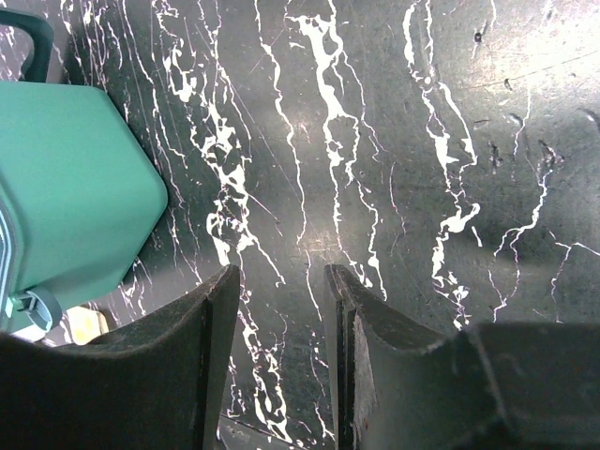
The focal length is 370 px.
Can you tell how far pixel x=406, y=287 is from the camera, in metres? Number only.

0.22

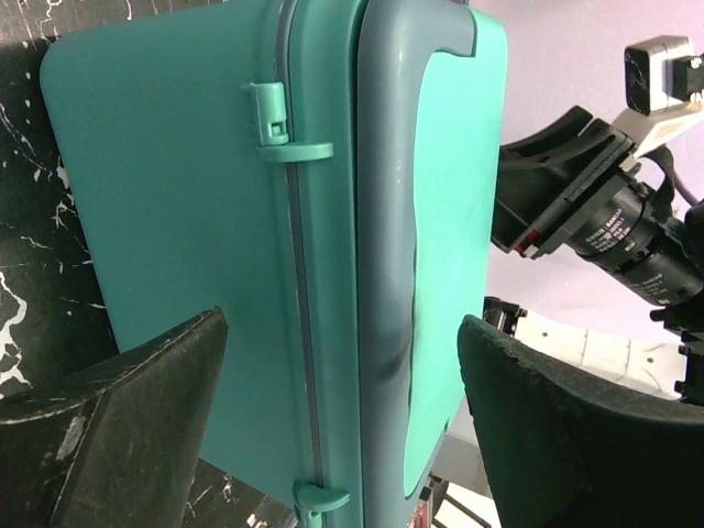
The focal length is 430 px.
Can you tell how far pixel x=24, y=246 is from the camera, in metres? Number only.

0.18

